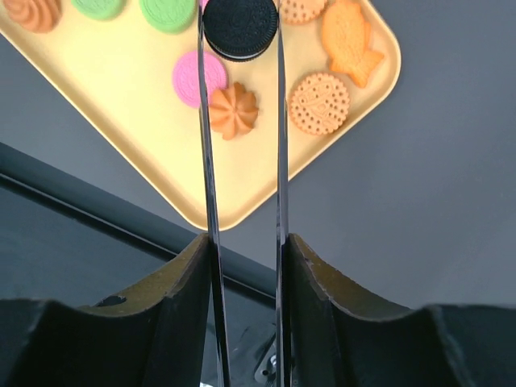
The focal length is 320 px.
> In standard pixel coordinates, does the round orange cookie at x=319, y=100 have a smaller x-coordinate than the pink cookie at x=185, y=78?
no
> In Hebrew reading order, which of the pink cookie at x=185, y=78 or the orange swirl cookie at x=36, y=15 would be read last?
the orange swirl cookie
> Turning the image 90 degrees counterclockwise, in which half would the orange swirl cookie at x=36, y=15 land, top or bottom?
bottom
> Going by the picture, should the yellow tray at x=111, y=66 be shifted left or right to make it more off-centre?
left
